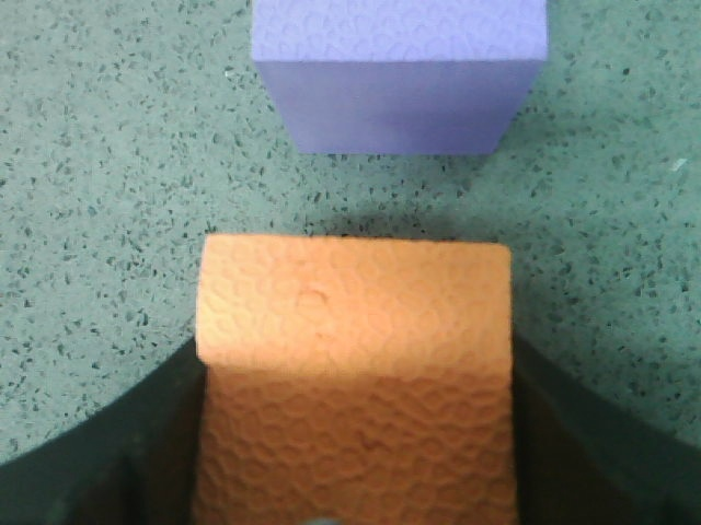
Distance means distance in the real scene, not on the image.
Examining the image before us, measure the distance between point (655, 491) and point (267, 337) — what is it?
0.06 meters

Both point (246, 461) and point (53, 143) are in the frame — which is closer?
point (246, 461)

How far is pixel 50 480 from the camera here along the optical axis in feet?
0.21

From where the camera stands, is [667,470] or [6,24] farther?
[6,24]

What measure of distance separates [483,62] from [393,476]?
8.0 centimetres

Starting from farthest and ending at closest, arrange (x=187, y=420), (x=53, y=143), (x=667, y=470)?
(x=53, y=143)
(x=187, y=420)
(x=667, y=470)

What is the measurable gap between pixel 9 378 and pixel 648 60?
221mm

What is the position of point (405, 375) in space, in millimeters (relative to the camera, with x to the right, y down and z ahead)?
(9, 24, 93)

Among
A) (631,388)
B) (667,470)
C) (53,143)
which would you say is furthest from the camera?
(53,143)

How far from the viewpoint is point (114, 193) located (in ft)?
0.57

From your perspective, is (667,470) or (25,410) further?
(25,410)

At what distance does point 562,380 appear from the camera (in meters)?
0.09

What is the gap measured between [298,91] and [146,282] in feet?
0.27

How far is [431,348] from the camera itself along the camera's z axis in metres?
0.09

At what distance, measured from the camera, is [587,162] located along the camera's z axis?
164 millimetres

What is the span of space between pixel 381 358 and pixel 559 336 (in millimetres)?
83

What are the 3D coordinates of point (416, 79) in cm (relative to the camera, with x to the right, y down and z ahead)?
(1.4, -3.5, 11.8)

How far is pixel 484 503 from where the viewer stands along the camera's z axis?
89 mm

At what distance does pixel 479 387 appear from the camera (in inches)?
3.65

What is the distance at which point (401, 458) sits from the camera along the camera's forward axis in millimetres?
90

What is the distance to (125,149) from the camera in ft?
0.58

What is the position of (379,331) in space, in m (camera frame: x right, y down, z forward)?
(0.005, 0.017, 0.095)
